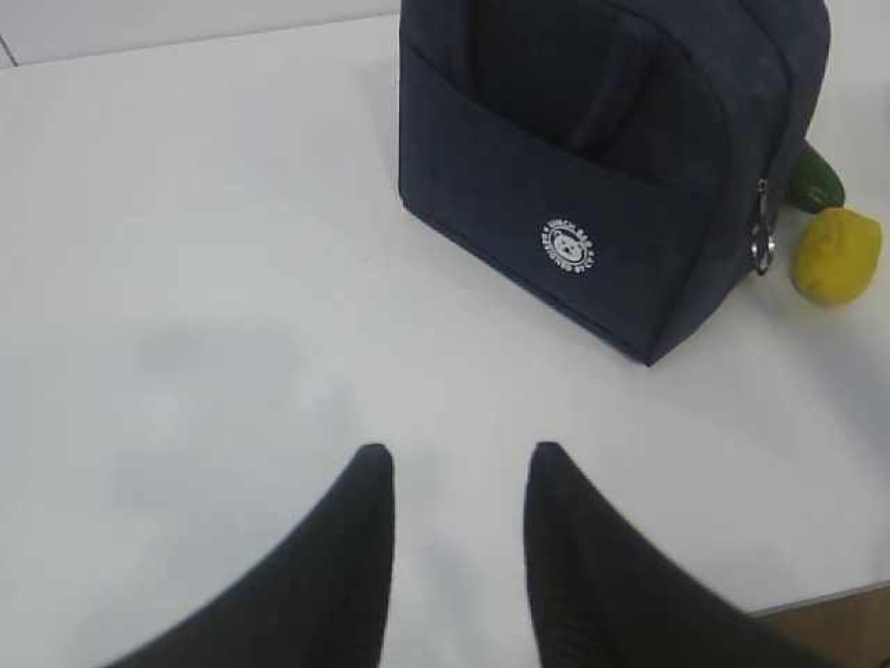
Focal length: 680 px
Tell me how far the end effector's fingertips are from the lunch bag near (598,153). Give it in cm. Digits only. 25
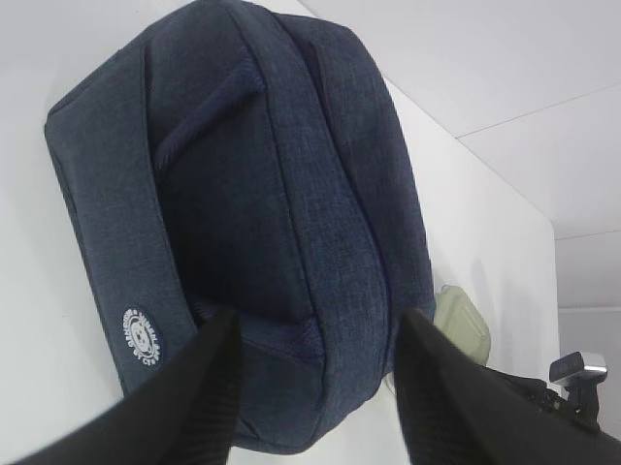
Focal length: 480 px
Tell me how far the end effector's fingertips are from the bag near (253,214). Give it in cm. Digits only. 9
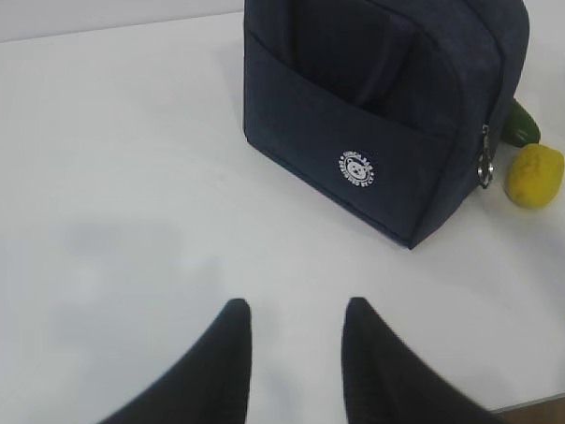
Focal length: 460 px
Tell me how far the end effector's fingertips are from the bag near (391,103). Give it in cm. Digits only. 24
